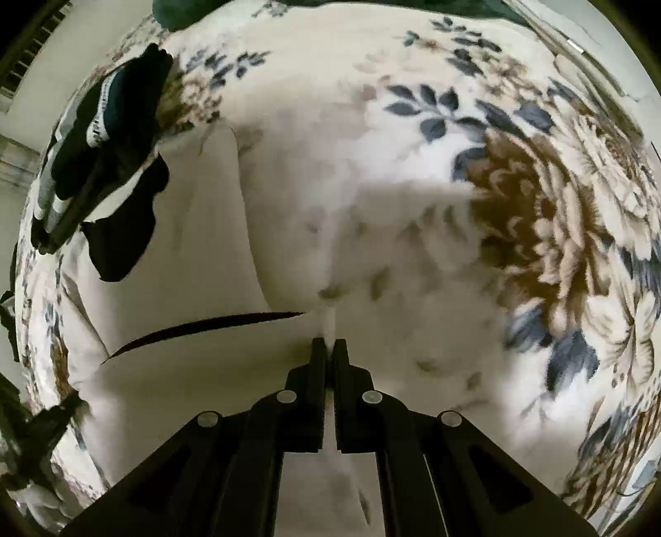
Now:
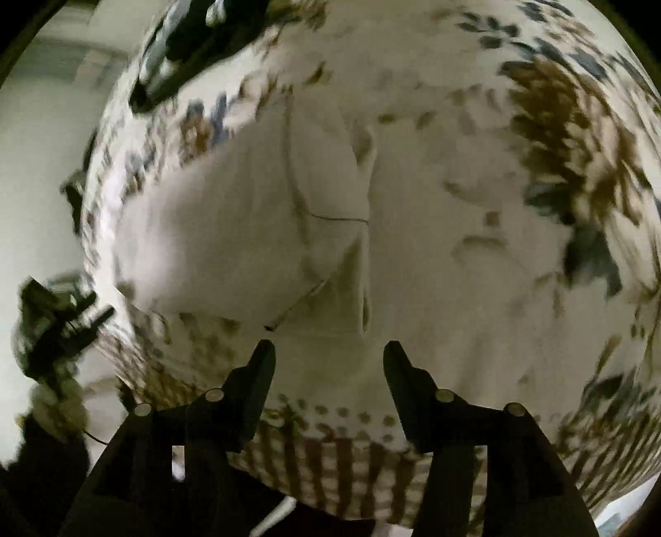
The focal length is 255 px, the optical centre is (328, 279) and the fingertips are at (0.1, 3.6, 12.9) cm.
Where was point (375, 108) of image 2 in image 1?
[312, 279]
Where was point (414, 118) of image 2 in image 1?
[365, 285]
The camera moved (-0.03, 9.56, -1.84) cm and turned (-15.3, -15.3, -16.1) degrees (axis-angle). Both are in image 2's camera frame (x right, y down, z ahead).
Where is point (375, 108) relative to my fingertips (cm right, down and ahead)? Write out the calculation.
Same point in image 1: (312, 279)
Lens distortion: too large to triangulate
Depth by eye ≈ 16.5 cm
Right of the camera ≈ 3.7 cm
Down from the camera ≈ -13.4 cm
From the fingertips = (right, down, depth) - fingertips = (3.7, -13.4, 16.5) - (0.1, 3.6, 12.9) = (3.6, -17.0, 3.6) cm
If I closed now, would that point be between the fingertips? no
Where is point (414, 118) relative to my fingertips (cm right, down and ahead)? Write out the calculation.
Same point in image 1: (365, 285)
Lens distortion: too large to triangulate
Depth by eye ≈ 15.3 cm
Right of the camera ≈ 6.3 cm
Down from the camera ≈ -11.8 cm
From the fingertips = (right, down, depth) - fingertips = (6.3, -11.8, 15.3) - (0.1, 3.6, 12.9) = (6.2, -15.4, 2.4) cm
If I closed now, would that point be between the fingertips? no
